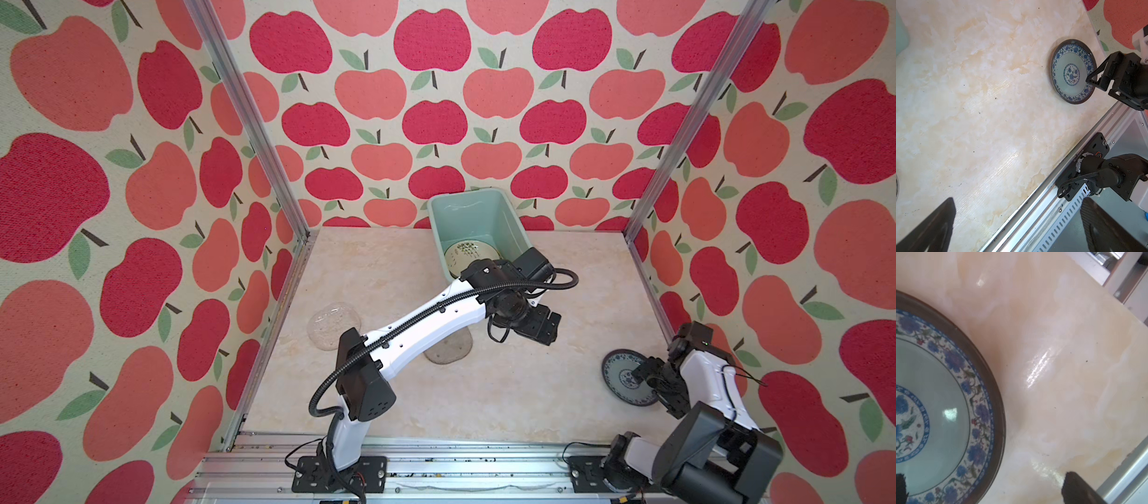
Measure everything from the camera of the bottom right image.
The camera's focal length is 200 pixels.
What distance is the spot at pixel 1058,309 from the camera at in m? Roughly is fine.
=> 0.12
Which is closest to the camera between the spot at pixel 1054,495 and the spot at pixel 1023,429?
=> spot at pixel 1023,429
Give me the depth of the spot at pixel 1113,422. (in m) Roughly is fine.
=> 0.15
